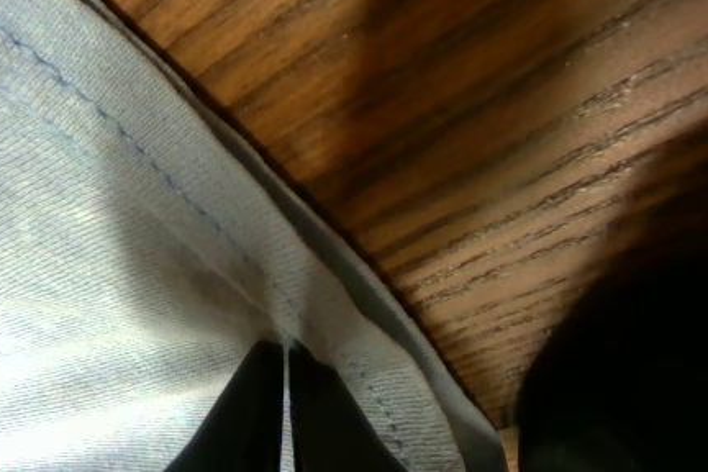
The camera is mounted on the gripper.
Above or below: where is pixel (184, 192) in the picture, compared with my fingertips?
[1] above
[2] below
[1] above
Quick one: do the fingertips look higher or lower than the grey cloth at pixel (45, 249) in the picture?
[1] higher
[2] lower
[2] lower
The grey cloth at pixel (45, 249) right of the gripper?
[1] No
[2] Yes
[1] No
